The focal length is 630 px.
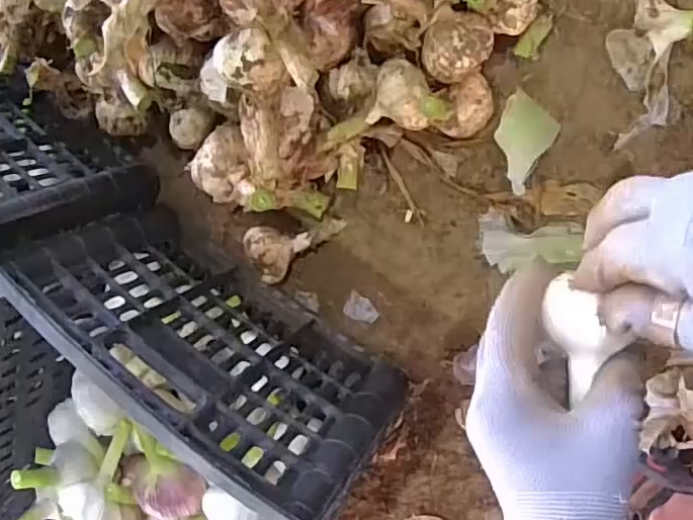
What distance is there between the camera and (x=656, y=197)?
220 millimetres

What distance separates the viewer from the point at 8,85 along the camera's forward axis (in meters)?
0.573

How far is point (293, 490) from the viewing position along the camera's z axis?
36.0 centimetres

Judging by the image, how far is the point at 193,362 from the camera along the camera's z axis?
16.55 inches

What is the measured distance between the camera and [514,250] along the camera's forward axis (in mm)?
457

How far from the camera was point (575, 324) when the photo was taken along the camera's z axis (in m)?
0.268

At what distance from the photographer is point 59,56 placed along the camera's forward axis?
51.8 centimetres

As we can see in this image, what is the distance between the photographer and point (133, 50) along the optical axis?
0.353m

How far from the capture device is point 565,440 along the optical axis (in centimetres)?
24.3
